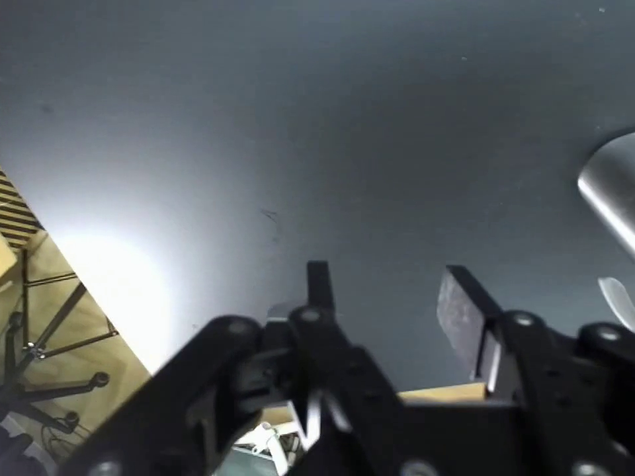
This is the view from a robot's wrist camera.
What's the z-distance of the spot at (597, 348) from the camera? -> around 12 cm
What's the z-distance of the spot at (227, 375) from the camera? -> around 10 cm
What's the z-distance of the spot at (241, 417) from the camera? -> around 12 cm
What's the z-distance of the spot at (528, 176) from the camera? -> around 56 cm
What's the z-distance of the spot at (368, 160) from the camera? -> around 57 cm
What's the z-distance of the spot at (117, 44) from the camera? -> around 53 cm
I'd like the distance from the camera to the spot at (359, 257). -> around 64 cm
